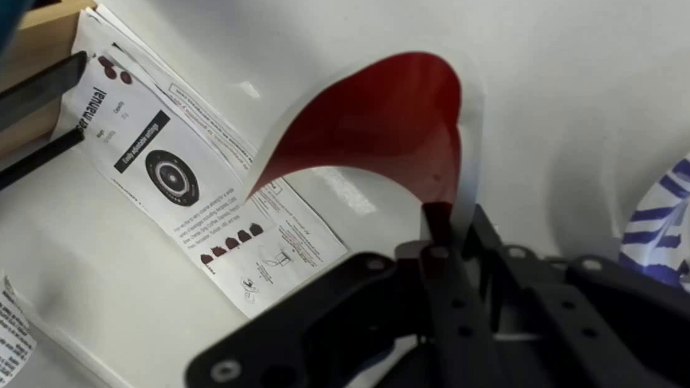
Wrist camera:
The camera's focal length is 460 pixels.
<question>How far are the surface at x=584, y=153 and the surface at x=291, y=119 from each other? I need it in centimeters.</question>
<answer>I get 12.7 cm.</answer>
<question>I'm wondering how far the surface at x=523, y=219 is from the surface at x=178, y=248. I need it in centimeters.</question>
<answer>approx 25.3 cm</answer>
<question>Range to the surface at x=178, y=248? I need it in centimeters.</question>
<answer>Close to 35.3 cm.</answer>
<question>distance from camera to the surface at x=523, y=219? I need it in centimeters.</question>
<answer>Approximately 22.2 cm.</answer>
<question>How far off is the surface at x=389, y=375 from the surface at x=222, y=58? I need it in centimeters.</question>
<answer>~20.5 cm</answer>
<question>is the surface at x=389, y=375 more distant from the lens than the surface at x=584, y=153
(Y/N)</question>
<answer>N</answer>
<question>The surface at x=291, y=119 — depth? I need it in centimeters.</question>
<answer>Maybe 19.7 cm.</answer>
